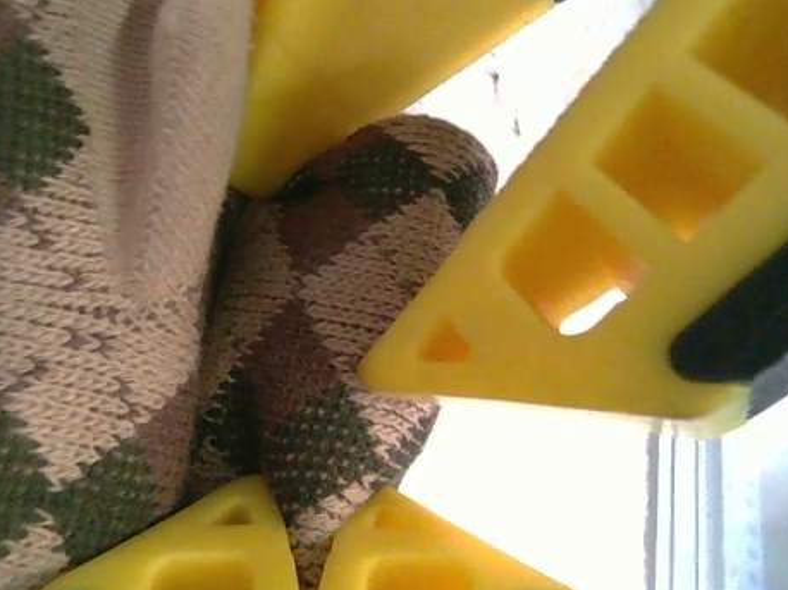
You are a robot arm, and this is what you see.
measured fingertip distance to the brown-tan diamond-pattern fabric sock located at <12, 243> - 2.1 in
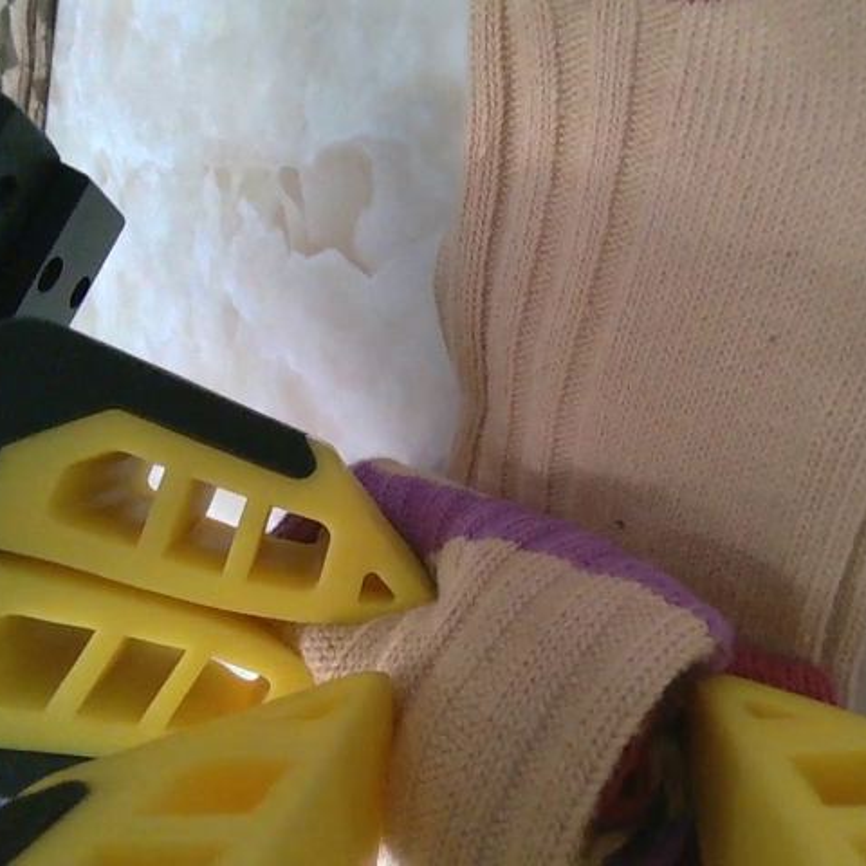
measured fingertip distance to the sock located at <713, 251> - 2.7 in
